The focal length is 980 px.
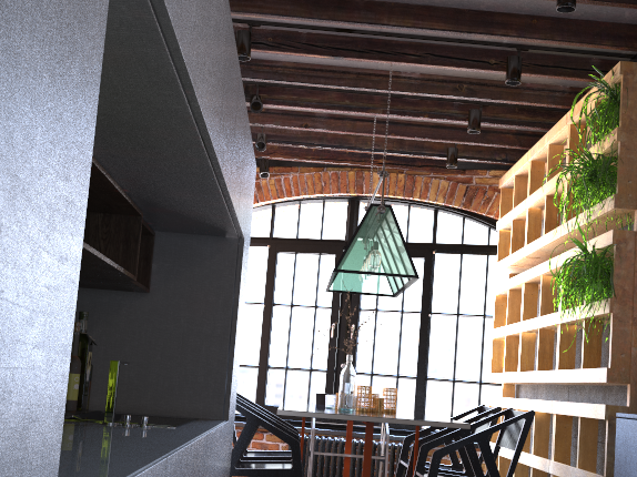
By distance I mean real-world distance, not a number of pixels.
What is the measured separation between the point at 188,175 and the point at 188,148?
1.13 feet

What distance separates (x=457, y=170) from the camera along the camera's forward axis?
7.81m

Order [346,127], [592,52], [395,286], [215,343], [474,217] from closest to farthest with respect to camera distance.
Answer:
[215,343] < [592,52] < [395,286] < [346,127] < [474,217]

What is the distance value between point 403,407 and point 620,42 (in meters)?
40.6

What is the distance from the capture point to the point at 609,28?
4807 millimetres

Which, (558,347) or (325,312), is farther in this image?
(325,312)

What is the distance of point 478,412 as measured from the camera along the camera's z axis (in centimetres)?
612

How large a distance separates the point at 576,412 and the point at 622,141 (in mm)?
1384

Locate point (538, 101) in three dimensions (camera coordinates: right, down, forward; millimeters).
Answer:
(1302, -809, 5813)

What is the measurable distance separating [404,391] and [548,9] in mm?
40689

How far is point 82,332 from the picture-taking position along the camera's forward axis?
369cm

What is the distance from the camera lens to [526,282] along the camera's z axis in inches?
254

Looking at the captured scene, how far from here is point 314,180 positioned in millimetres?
8095

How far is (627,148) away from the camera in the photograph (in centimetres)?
470

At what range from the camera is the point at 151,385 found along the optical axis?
151 inches

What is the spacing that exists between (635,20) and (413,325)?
40.6 metres

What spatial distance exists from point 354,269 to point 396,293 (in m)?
1.03

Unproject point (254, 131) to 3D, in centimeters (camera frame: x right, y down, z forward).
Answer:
(-47, -79, 733)

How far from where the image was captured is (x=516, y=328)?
650 centimetres

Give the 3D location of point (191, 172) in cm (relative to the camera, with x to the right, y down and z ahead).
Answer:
(-35, -18, 273)

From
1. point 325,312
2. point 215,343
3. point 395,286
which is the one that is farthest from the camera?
point 325,312

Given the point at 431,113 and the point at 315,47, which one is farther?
the point at 431,113

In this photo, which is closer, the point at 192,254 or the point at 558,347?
the point at 192,254
